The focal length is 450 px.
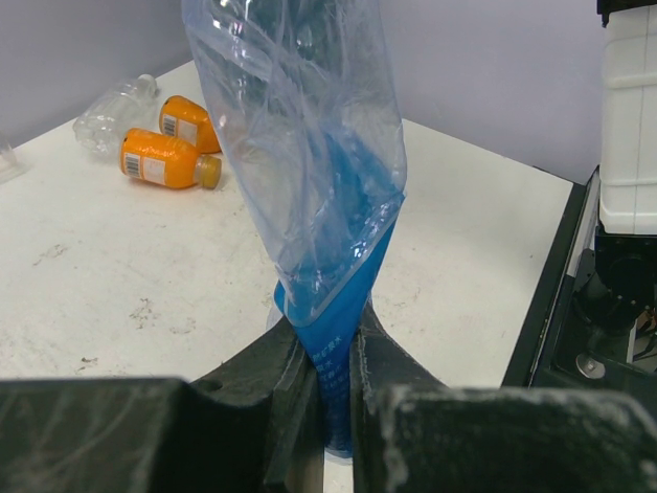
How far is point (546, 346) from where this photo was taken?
468 mm

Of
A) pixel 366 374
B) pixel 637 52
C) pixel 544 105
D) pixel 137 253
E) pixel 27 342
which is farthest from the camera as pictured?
pixel 544 105

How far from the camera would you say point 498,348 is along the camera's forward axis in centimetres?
46.9

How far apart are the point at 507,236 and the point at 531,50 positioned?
288mm

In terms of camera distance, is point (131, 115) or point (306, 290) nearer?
point (306, 290)

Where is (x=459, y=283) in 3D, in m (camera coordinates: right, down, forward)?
(0.155, 0.043, 0.526)

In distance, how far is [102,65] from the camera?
28.45 inches

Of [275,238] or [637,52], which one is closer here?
[275,238]

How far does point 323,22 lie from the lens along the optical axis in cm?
9.3

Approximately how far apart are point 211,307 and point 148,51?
528 millimetres

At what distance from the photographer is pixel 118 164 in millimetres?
637

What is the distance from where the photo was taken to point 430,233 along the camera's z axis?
1.903 ft

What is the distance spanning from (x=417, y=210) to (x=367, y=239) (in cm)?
51.9

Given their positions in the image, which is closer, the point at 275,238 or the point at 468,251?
the point at 275,238

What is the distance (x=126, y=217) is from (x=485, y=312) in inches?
17.50

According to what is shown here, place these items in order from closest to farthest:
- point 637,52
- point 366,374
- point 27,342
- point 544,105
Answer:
point 366,374 → point 637,52 → point 27,342 → point 544,105

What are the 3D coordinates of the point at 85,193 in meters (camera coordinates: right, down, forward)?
(-0.310, -0.068, 0.593)

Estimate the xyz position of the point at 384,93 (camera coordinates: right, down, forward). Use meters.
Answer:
(0.013, -0.035, 0.102)

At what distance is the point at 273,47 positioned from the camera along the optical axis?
0.291 ft

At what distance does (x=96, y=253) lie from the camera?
20.69 inches

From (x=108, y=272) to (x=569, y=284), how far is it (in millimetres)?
534

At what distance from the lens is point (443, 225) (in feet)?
1.942

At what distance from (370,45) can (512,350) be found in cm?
44.1
